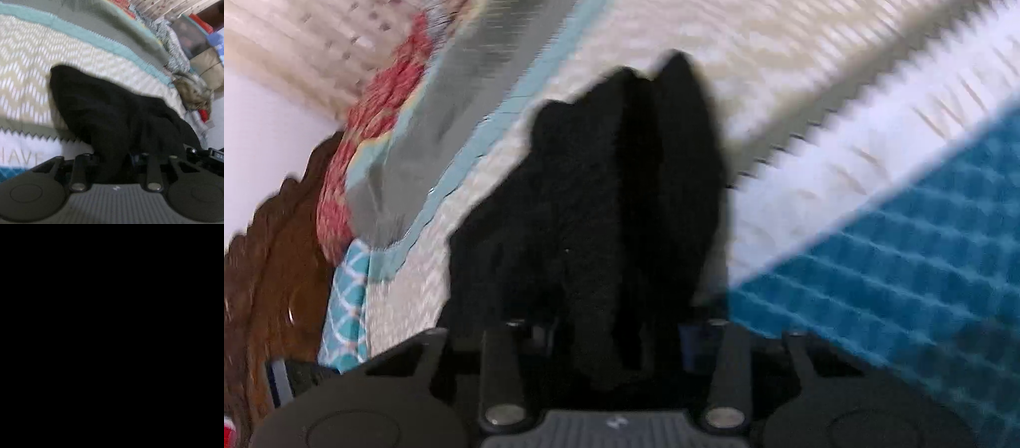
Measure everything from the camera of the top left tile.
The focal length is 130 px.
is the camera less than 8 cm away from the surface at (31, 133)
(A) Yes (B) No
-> B
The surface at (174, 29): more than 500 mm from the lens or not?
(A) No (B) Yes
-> B
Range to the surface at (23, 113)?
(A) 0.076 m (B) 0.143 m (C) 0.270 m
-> B
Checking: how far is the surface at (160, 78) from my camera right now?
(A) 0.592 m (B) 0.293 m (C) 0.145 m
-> A
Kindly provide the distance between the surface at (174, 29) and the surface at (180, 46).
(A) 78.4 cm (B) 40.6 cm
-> B
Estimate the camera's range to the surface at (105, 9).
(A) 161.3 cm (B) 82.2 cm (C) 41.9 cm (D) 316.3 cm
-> C
